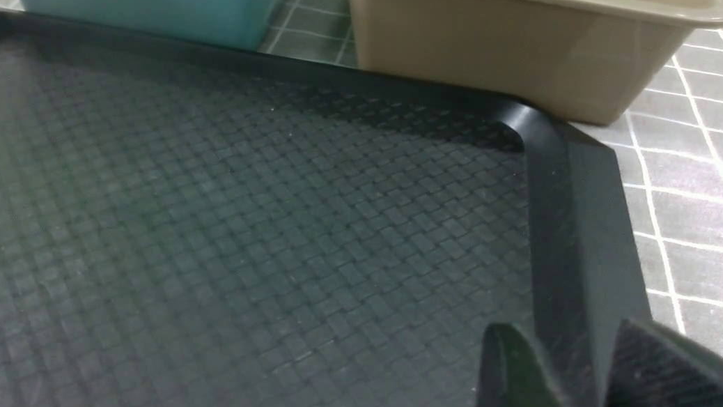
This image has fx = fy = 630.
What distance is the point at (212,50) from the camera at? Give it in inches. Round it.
~16 in.
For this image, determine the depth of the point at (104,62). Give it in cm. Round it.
~40 cm.
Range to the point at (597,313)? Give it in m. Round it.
~0.25 m.
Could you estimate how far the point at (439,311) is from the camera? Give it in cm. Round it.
~28 cm.
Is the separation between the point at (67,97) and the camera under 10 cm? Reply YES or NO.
NO.
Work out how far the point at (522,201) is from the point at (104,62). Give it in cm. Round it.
~27 cm.
